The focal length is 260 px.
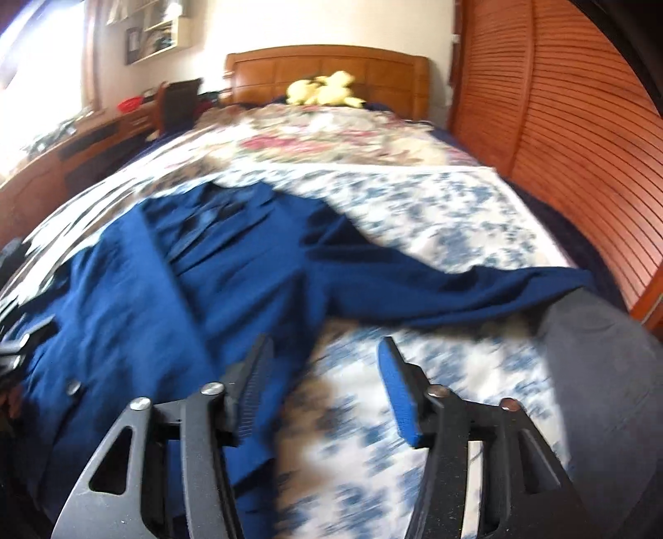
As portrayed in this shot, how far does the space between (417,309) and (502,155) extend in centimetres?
88.9

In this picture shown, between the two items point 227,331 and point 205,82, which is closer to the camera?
point 227,331

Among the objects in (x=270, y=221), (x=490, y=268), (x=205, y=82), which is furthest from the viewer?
(x=205, y=82)

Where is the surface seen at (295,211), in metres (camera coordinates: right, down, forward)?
(-0.045, -0.099, 0.388)

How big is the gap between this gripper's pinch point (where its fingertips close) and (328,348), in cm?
11.3

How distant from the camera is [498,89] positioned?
65.0cm

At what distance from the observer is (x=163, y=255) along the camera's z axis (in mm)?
308

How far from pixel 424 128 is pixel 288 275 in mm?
1299

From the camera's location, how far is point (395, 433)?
16.9cm

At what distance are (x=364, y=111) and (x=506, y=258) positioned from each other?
1.285 meters

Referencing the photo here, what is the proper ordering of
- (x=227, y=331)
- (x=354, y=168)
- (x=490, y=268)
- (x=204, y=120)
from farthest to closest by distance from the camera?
1. (x=204, y=120)
2. (x=354, y=168)
3. (x=490, y=268)
4. (x=227, y=331)

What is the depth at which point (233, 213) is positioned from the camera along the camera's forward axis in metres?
0.414

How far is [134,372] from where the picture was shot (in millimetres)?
180

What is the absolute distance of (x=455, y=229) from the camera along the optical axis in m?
0.376

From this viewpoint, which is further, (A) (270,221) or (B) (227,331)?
(A) (270,221)

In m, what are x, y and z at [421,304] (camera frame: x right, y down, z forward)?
(0.096, 0.030, 0.240)

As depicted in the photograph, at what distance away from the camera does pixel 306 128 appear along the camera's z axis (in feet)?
3.569

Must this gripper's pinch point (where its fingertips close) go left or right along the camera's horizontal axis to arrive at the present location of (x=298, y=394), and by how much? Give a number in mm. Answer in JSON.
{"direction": "left", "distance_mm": 24}

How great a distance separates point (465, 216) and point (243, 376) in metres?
0.451

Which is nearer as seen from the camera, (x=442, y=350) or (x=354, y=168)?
(x=442, y=350)

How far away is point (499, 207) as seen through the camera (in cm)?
39.8

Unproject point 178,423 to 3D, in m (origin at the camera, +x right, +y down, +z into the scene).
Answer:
(-0.045, 0.046, 0.059)

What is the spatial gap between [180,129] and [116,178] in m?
0.626

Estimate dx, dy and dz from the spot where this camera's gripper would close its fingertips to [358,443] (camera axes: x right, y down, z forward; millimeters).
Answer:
(25, 93, 35)

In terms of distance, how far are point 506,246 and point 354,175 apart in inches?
14.23

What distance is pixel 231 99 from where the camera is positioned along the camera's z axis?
1.438 m

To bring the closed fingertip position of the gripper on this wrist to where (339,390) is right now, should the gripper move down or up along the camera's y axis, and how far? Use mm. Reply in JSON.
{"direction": "down", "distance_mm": 63}
